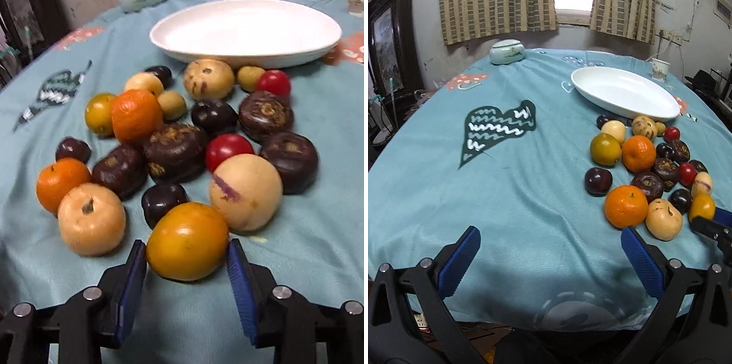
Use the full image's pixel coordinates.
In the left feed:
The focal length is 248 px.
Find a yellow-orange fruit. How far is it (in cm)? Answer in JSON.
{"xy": [187, 240], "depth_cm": 10.6}
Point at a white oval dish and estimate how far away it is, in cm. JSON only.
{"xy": [243, 26], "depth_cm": 31.5}
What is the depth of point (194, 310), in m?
0.111
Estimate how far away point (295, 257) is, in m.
0.118
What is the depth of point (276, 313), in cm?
7.0
